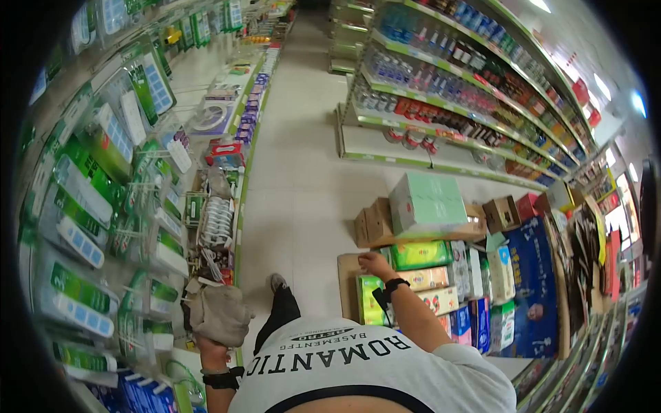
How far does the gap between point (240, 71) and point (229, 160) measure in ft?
2.422

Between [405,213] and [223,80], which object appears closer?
[405,213]

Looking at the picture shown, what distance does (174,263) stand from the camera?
594mm

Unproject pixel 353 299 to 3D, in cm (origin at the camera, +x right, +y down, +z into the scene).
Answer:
(12.1, 62.1, 132.3)

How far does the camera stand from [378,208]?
117.6cm

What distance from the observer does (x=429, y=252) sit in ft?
4.359

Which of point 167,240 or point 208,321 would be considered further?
point 167,240

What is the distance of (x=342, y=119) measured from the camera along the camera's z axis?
182.6 centimetres

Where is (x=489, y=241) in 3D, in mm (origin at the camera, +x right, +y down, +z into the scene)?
(1259, 279, 1365)

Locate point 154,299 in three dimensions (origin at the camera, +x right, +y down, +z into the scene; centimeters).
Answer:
(-60.6, 31.0, 45.9)

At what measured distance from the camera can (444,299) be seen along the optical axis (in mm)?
1174

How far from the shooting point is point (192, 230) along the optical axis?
3.947 ft

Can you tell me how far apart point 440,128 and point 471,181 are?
3.024 ft

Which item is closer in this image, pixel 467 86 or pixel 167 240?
pixel 167 240

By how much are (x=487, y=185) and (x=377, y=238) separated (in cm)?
187.0

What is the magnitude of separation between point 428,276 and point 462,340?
2.080ft

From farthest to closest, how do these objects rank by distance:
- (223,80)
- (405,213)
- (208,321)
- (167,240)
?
(223,80) > (405,213) > (167,240) > (208,321)

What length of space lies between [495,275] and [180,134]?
2.310 metres

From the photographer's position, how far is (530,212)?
47.14 inches

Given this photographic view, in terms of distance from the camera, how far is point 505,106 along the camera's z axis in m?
1.175

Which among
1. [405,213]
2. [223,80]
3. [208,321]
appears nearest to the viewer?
[208,321]

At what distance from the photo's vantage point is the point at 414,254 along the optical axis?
1.301 metres

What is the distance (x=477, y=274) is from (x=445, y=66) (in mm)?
1532
